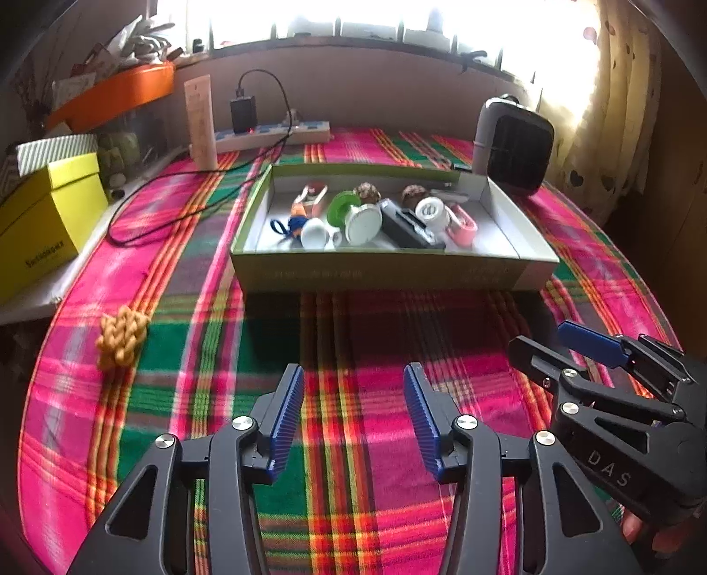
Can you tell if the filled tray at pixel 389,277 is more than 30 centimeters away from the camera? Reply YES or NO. NO
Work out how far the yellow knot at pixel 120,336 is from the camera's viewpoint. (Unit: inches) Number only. 5.0
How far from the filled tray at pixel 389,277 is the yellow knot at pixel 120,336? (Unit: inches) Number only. 7.2
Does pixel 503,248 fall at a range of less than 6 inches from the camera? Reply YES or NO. NO
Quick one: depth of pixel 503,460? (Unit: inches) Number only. 2.4
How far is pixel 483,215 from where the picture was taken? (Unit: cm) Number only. 26.8
